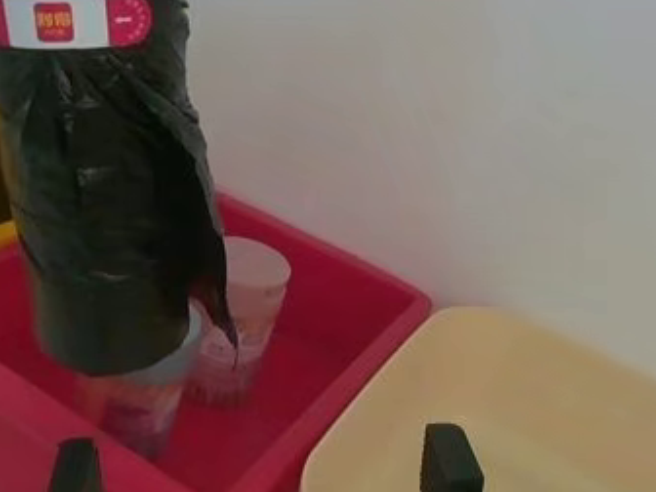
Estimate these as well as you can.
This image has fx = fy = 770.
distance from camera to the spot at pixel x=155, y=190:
17.0 cm
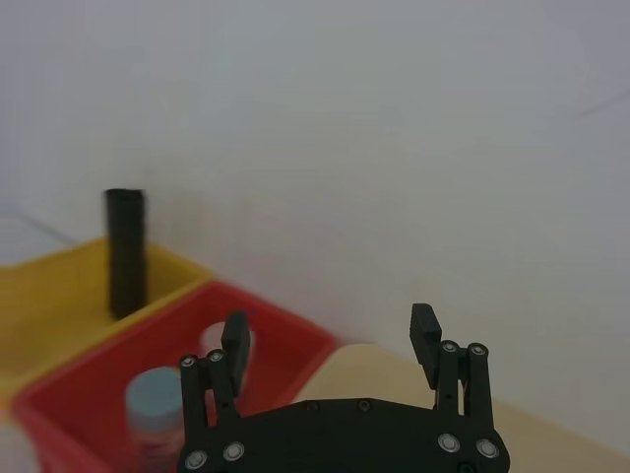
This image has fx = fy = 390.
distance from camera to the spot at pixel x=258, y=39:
37.8 cm
